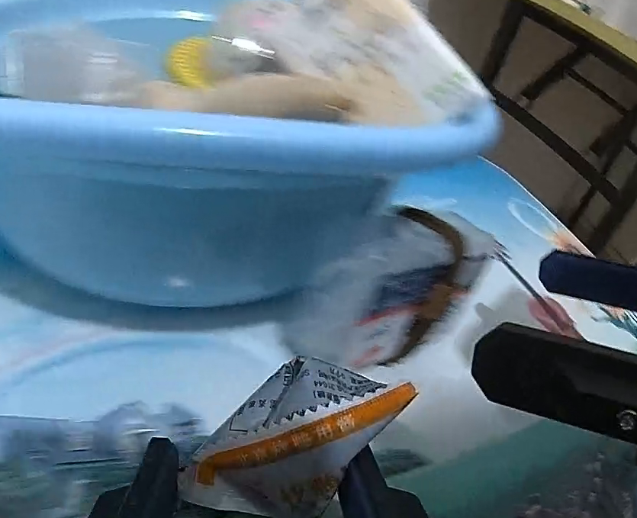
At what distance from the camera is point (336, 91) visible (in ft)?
0.428

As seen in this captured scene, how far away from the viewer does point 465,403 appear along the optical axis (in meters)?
0.181

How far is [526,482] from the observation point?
6.20 inches

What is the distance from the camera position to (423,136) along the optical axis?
0.384ft

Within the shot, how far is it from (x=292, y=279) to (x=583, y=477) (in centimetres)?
15.4

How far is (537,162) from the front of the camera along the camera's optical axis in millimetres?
1385

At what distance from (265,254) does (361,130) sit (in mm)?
59

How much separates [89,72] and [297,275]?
10.3 cm

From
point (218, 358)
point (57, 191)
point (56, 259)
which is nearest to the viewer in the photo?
point (57, 191)

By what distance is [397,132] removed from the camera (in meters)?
0.112

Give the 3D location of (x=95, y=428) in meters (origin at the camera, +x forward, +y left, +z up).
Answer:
(0.129, 0.070, -0.053)

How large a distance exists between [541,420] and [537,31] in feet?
3.113

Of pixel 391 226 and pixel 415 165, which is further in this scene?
pixel 391 226

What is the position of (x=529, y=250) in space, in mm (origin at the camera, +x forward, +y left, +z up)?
(305, -148, 10)

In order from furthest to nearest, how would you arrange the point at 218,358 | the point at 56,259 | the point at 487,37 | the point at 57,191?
1. the point at 487,37
2. the point at 218,358
3. the point at 56,259
4. the point at 57,191

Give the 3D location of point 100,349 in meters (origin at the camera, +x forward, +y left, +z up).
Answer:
(0.152, 0.078, -0.031)

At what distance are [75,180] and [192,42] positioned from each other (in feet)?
0.470

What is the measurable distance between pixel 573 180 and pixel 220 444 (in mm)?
1788

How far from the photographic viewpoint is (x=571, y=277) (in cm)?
17.8

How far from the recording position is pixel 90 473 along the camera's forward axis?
0.117 meters

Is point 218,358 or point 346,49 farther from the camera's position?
point 218,358

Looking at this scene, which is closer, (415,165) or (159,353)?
(415,165)

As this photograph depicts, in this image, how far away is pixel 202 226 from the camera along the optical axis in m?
0.130
